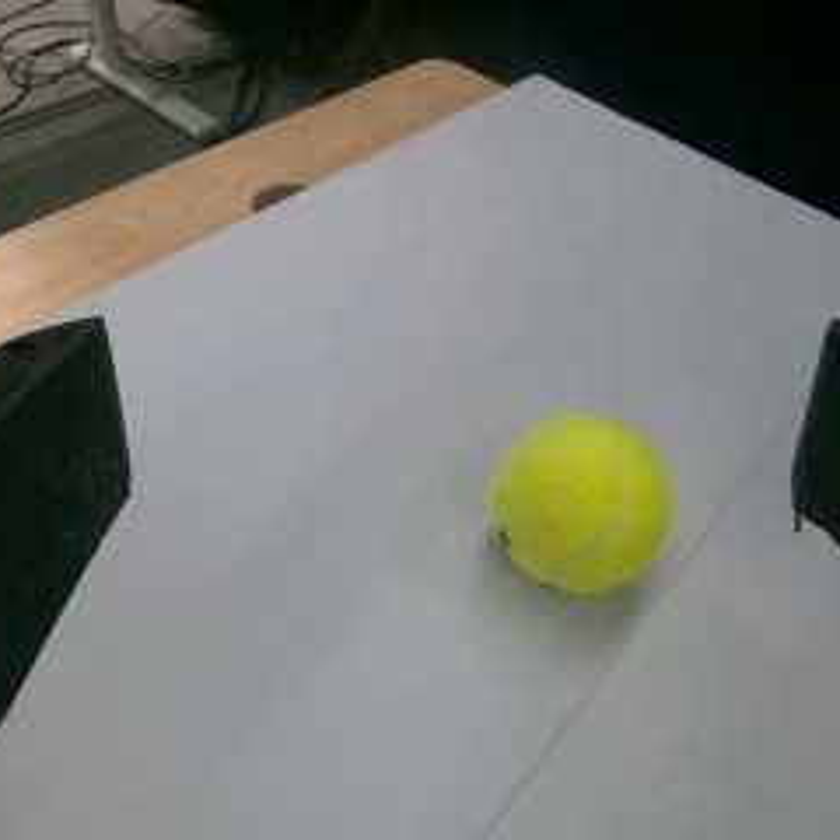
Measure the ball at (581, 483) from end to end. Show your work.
Real size ~ 6.4 cm
Endpoints: (581, 414), (581, 593)
Apparent size = 593 - 414 = 179 px
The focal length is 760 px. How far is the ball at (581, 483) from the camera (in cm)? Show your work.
Distance = focal length * real size / apparent size = 760 * 6.4 / 179 = 27.2 cm
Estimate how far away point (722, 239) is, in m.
0.49
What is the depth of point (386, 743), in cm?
25.5
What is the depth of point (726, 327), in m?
0.43
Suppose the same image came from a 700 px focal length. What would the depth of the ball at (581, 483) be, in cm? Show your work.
Distance = focal length * real size / apparent size = 700 * 6.4 / 179 = 25.0 cm
